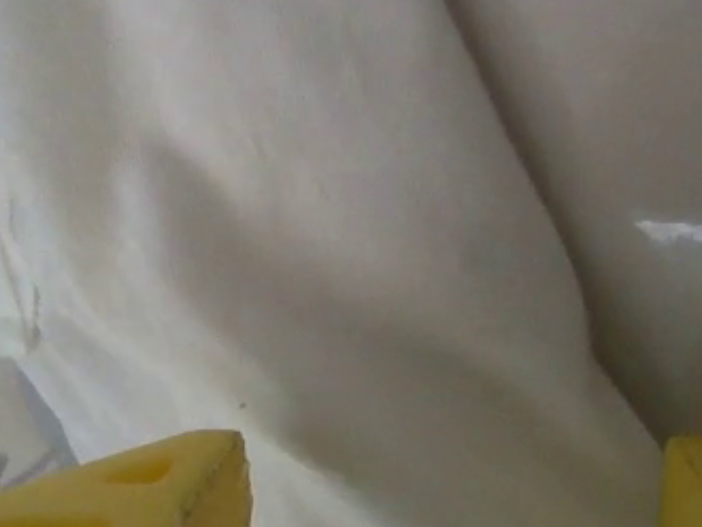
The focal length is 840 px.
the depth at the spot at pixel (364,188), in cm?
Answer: Estimated at 10.3 centimeters.
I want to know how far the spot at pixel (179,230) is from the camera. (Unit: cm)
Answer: It's roughly 13.0 centimeters from the lens.
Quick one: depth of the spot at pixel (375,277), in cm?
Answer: Looks like 10.8 centimeters.
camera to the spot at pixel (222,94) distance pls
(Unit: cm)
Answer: About 11.3 centimeters from the camera.
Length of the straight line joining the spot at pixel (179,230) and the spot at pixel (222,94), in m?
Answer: It's about 0.026 meters.
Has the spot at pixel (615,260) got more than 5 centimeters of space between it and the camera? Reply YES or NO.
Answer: YES
